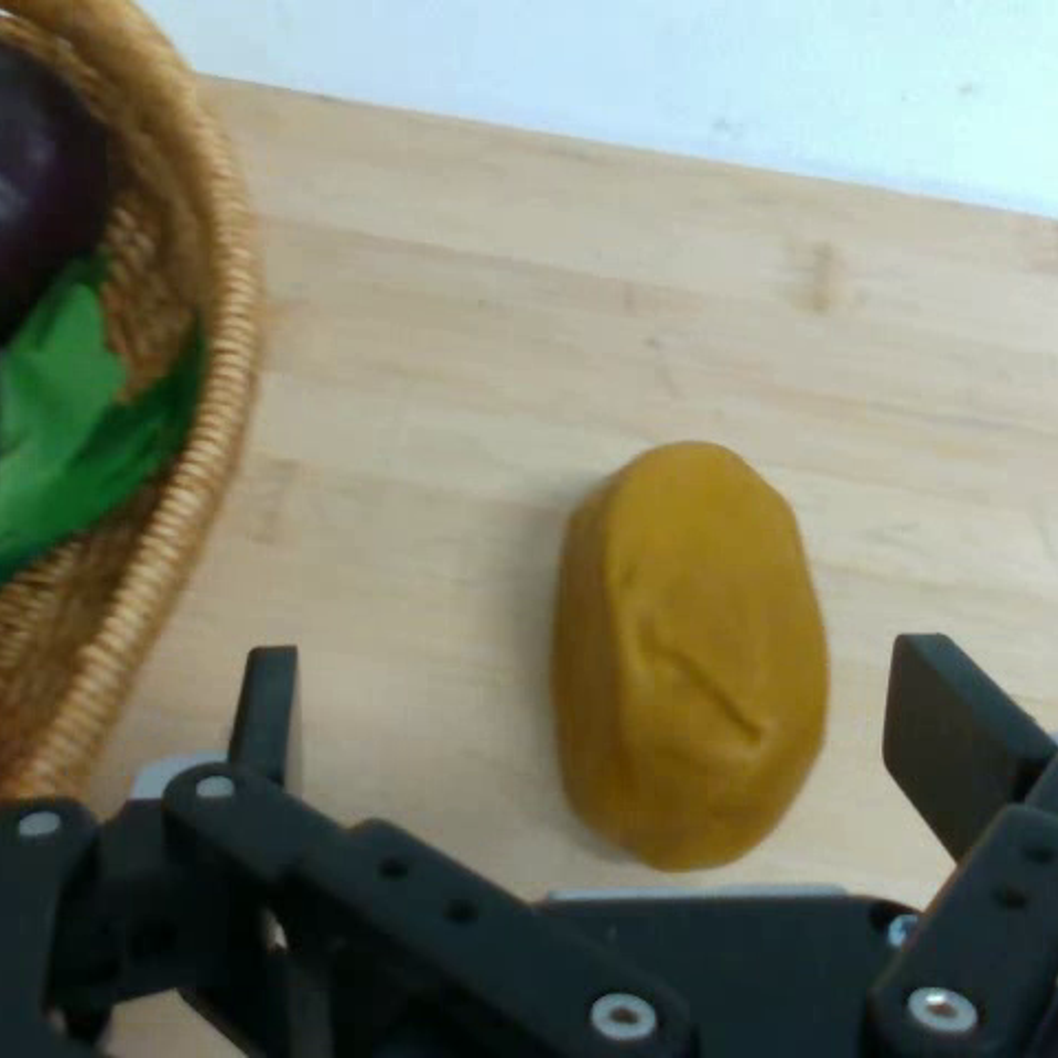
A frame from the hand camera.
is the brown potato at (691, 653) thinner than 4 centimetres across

no

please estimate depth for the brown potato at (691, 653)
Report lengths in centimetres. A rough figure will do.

28 centimetres

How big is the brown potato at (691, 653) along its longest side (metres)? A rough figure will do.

0.10 metres

